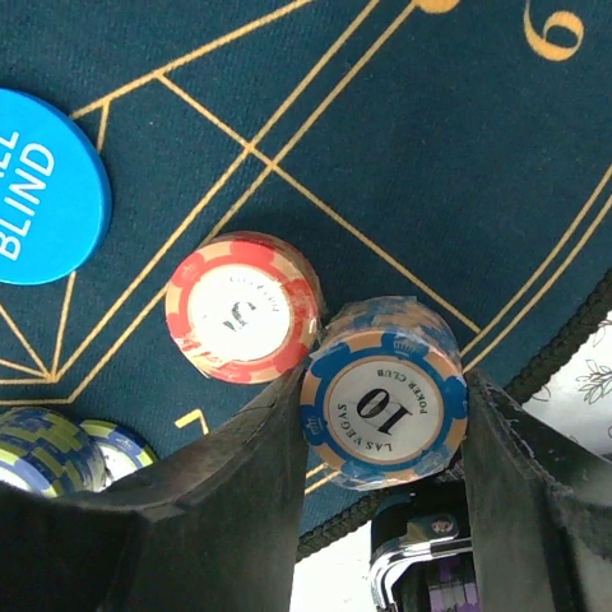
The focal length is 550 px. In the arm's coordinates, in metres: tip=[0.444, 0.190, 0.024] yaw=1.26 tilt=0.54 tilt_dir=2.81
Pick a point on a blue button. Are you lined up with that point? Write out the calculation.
Blue button: pixel (5, 179)
Spot straight below the gripper: (384, 379)
Error right in the picture ≈ -0.096 m
Error up in the picture ≈ 0.053 m
Picture right, in the arm's axes = (cos(yaw), sin(yaw)) = (cos(1.26), sin(1.26)) = (0.306, 0.952)
Picture up, in the arm's axes = (-sin(yaw), cos(yaw)) = (-0.952, 0.306)
Move = error right × picture right + error up × picture up = -0.096 × (0.306, 0.952) + 0.053 × (-0.952, 0.306) = (-0.080, -0.075) m
New position = tip + move = (0.444, 0.190) + (-0.080, -0.075) = (0.364, 0.115) m
Length of the move = √((-0.080)² + (-0.075)²) = 0.110 m
Lined up (within 0.02 m)? 0.110 ≥ 0.02, so no
